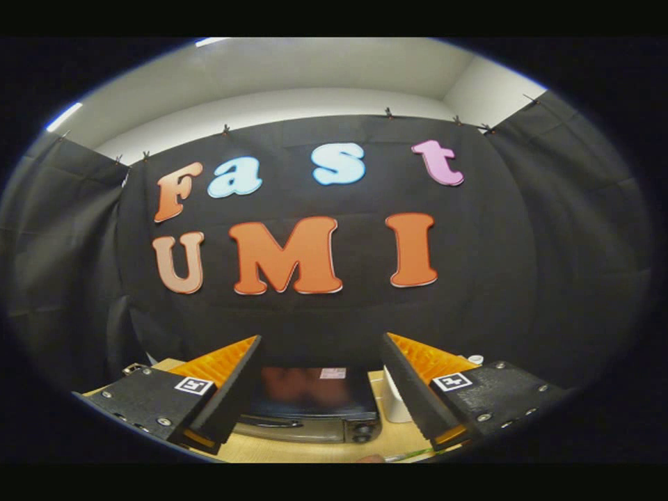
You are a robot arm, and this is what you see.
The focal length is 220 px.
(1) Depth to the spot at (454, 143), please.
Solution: The spot at (454, 143) appears at a camera distance of 0.978 m.
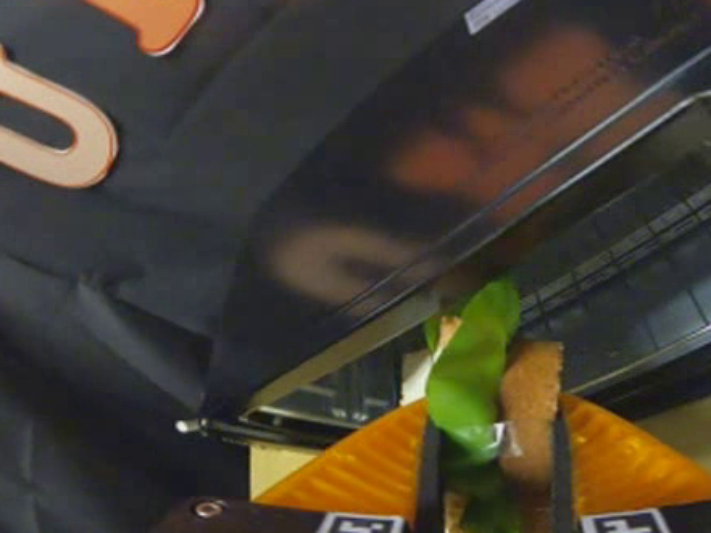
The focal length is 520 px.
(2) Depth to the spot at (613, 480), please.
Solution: The spot at (613, 480) appears at a camera distance of 0.094 m.
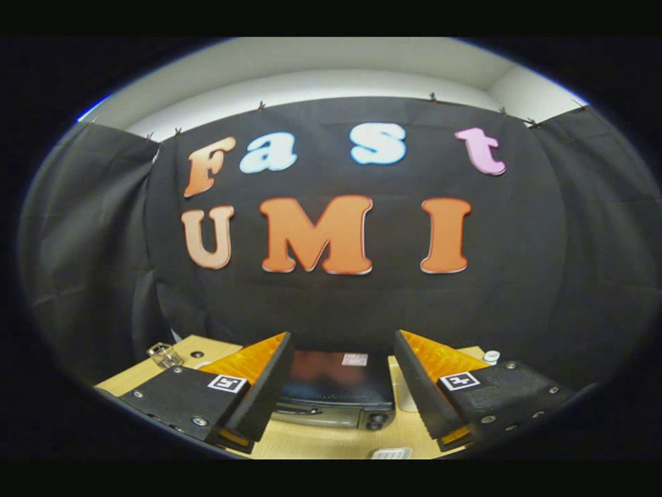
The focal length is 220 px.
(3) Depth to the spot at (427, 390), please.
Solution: The spot at (427, 390) appears at a camera distance of 0.070 m.
